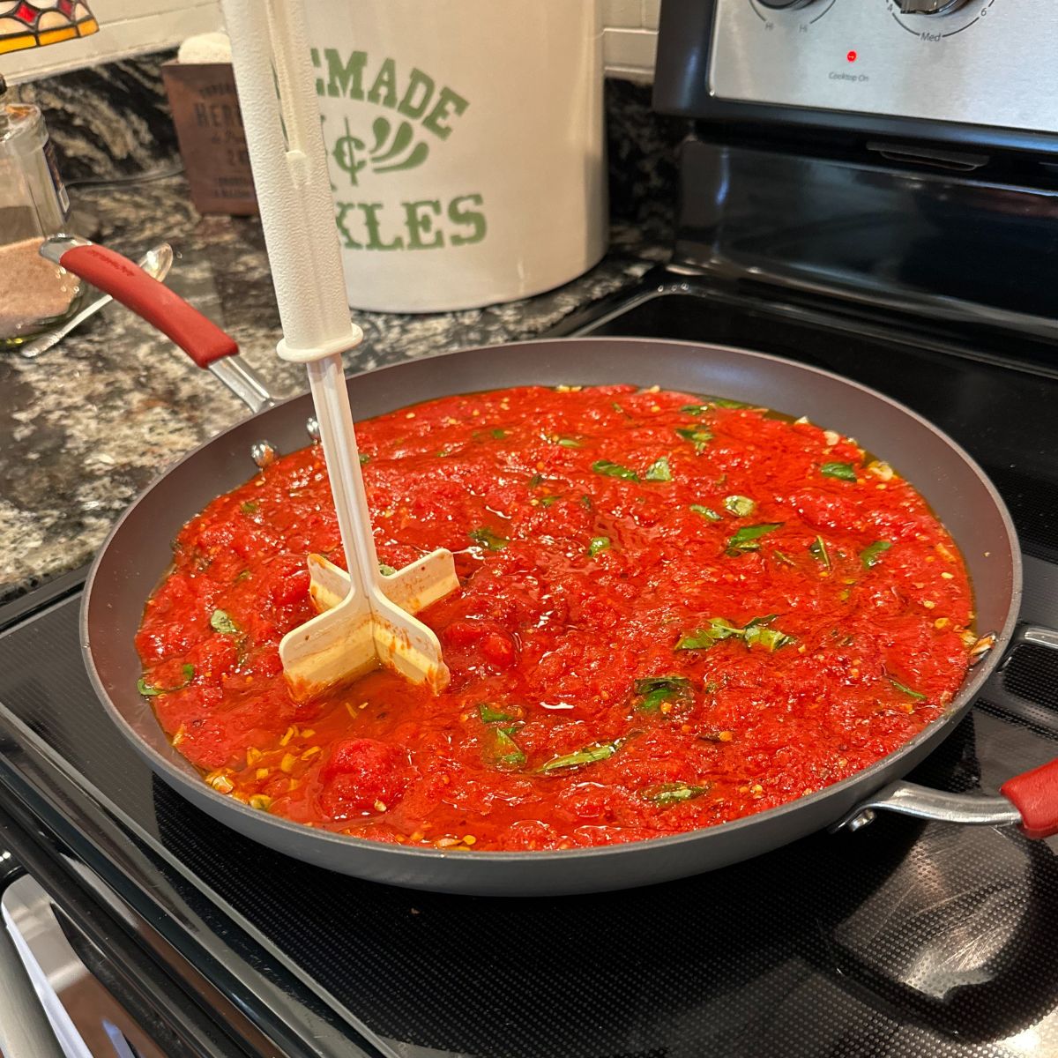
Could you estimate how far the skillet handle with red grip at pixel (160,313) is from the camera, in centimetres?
67.5 cm
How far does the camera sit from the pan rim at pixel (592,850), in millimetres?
453 mm
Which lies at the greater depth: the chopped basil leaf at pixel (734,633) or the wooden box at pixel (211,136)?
The wooden box
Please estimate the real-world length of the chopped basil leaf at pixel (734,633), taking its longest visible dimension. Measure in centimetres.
4.2 cm
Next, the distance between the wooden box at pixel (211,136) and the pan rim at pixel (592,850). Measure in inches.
26.0 in
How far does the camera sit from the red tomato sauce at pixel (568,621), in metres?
0.586 m
